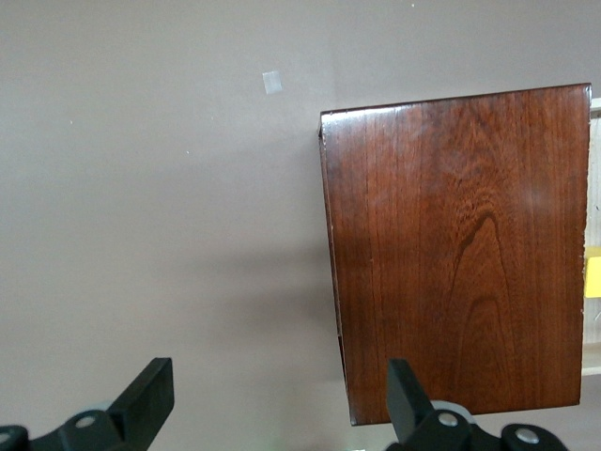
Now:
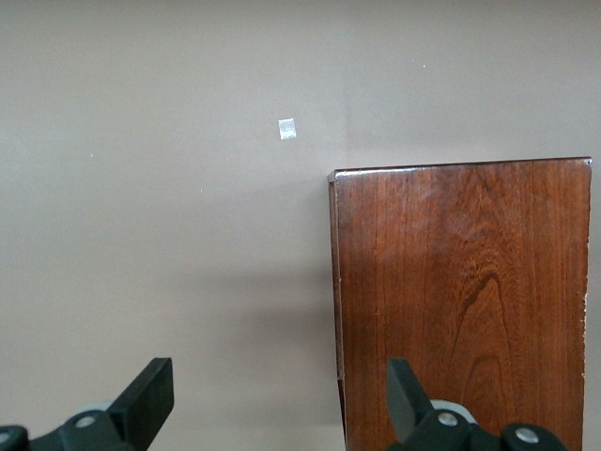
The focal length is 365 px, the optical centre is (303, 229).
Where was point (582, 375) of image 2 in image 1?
[581, 311]
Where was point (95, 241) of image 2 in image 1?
[83, 212]
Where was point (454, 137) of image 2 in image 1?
[447, 81]
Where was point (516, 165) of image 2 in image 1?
[512, 97]
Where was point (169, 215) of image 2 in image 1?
[157, 180]
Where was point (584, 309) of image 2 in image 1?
[583, 244]
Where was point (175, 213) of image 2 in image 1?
[162, 178]
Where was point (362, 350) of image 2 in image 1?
[358, 299]
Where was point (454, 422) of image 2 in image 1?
on the gripper
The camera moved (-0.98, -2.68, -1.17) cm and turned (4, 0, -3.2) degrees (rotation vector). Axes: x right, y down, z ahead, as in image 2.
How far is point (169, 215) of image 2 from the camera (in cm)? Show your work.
Same point in image 1: (157, 180)
Lens distortion: small
With the camera's turn undone = (157, 180) rotated by (-4, 0, 3.2) degrees = (160, 198)
Parallax in y = 198 - 215 = -17 px
Pixels from centre = 198 - 229 = -31 px
Depth = (focal length × move down - pixels from centre × move ahead) / parallax = (365 × (-2.68) - (-31) × (-1.17)) / (-17) = (-978.2 - 36.27) / (-17) = -1014.47 / (-17) = 59.7 cm
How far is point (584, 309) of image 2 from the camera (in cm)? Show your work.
Same point in image 1: (583, 244)
Lens distortion: small
With the camera's turn undone = (583, 244) rotated by (-4, 0, 3.2) degrees = (583, 285)
Parallax in y = 285 - 309 = -24 px
Pixels from centre = 285 - 229 = 56 px
Depth = (focal length × move down - pixels from centre × move ahead) / parallax = (365 × (-2.68) - 56 × (-1.17)) / (-24) = (-978.2 - (-65.52)) / (-24) = -912.68 / (-24) = 38.0 cm
